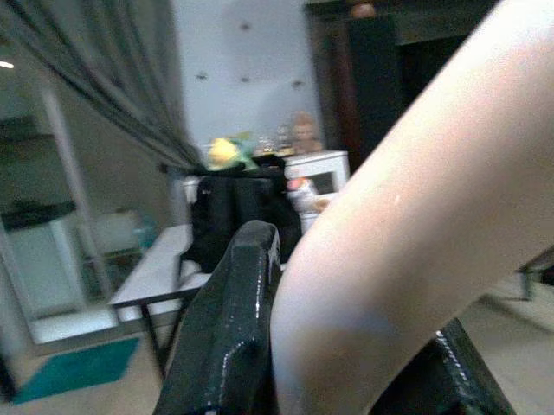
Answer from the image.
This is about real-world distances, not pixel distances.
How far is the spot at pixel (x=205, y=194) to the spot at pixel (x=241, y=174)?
That's roughly 96 millimeters.
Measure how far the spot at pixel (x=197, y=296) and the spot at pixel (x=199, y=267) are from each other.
approx 827 millimeters
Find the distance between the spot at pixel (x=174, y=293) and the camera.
The camera is 834 millimeters from the spot at pixel (x=174, y=293).
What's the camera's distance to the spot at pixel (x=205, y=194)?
822 millimeters or so.
